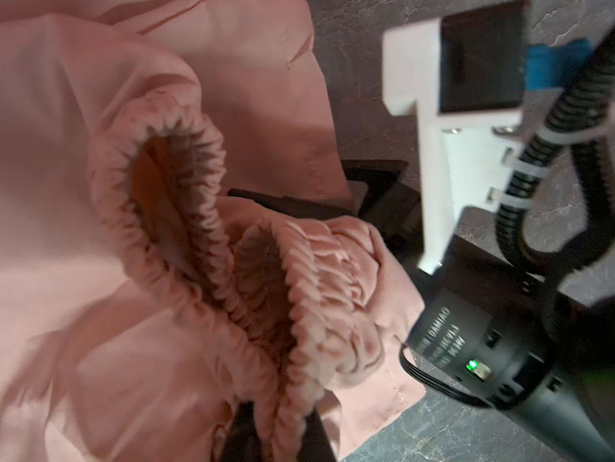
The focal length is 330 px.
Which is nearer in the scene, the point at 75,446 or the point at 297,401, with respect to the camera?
the point at 297,401

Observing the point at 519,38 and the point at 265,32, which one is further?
the point at 265,32

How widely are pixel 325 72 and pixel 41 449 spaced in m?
0.27

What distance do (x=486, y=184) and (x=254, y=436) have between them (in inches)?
4.61

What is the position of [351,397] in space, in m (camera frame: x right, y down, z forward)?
(0.032, 0.120, 0.268)

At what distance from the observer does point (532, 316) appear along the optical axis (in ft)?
0.48

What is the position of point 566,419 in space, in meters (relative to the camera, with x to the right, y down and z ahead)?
(0.093, 0.064, 0.134)

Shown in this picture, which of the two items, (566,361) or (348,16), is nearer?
(566,361)

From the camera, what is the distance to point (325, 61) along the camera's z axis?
233 millimetres

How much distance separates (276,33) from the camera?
7.90 inches

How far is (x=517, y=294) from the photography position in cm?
15.1

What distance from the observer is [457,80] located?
115 mm

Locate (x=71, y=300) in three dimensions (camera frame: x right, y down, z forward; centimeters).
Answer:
(-12.5, 3.4, 16.6)

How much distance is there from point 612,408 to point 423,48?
0.12m

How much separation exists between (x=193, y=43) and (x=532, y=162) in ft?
0.58

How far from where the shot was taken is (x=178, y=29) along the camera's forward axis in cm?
18.1

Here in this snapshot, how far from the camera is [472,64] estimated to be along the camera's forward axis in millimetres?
112

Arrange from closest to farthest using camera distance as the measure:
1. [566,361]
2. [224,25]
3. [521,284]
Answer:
1. [566,361]
2. [521,284]
3. [224,25]

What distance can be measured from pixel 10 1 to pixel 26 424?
213 millimetres

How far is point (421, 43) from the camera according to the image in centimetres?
11.5

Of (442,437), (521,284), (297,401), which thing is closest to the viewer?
(297,401)

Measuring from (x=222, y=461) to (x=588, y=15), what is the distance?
448 mm

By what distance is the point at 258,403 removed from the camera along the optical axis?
7.9cm
